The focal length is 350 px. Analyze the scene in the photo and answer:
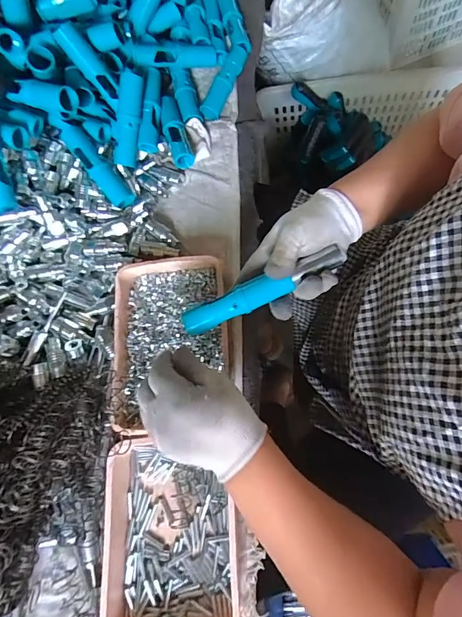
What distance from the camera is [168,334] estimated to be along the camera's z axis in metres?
0.468

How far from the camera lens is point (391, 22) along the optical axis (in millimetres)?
912

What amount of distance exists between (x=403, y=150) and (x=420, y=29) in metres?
1.023

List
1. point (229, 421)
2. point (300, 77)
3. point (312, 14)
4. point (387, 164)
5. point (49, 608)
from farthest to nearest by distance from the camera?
point (300, 77) → point (312, 14) → point (49, 608) → point (387, 164) → point (229, 421)

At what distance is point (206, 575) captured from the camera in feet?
1.406

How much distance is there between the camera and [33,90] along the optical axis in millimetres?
450

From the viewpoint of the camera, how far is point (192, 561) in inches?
17.08

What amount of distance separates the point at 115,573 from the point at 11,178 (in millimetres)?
478

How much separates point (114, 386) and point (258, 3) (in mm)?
743

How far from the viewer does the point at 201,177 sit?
20.43 inches

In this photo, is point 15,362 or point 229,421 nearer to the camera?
point 229,421

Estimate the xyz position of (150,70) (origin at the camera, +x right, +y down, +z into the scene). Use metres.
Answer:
(-0.115, -0.352, 0.501)

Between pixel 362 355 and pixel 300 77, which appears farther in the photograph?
pixel 300 77

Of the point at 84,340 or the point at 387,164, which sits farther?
the point at 84,340

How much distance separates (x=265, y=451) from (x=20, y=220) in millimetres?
424

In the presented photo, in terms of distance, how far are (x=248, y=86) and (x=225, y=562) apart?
642 millimetres

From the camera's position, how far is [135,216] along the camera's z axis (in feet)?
1.682

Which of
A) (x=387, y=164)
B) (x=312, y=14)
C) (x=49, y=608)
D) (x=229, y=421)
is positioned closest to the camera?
(x=229, y=421)

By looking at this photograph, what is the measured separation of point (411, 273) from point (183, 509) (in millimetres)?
358

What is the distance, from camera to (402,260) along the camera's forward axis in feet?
1.002

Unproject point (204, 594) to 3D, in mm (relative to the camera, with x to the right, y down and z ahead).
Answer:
(-22, 302, 430)

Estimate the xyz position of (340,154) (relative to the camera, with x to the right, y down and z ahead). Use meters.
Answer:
(0.269, -0.377, 0.788)

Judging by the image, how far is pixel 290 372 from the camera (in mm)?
1004
